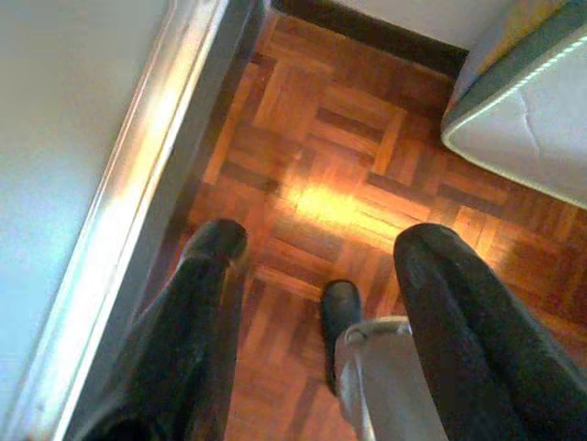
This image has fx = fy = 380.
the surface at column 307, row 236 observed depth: 25.6 inches
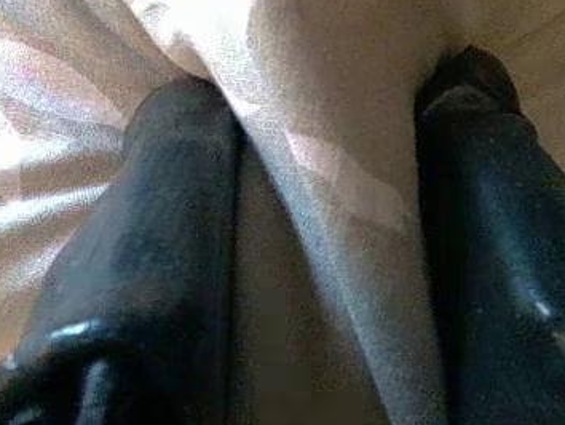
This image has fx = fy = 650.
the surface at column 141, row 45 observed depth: 3.4 inches
